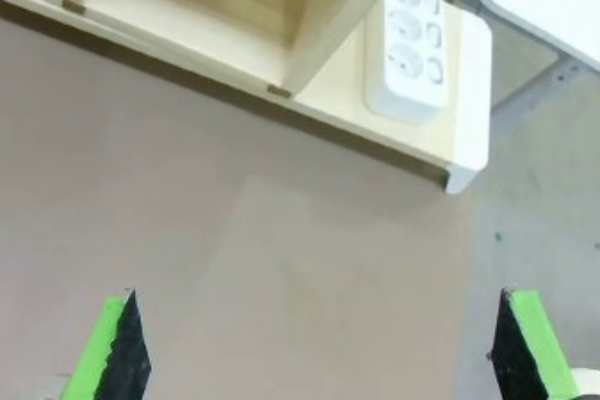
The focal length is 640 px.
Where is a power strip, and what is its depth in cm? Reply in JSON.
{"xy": [419, 38], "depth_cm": 60.5}
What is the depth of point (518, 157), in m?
1.99
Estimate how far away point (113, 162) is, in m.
0.53
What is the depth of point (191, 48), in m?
0.53
